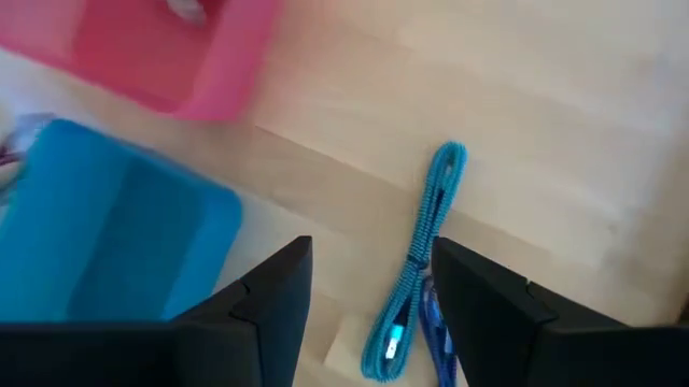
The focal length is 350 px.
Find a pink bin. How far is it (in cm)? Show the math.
Location: (178, 65)
Opposite edges: (34, 60), (259, 60)
Size in pixels = 259 − 34 = 225 px
Real size ≈ 16.7 cm
Depth = focal length × real size ÷ size in pixels = 350 × 16.7 ÷ 225 = 26.0 cm
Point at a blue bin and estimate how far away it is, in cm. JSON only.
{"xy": [121, 225], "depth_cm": 28.6}
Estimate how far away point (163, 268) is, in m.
0.279
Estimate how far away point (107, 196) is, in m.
0.285
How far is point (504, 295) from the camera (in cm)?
6.9
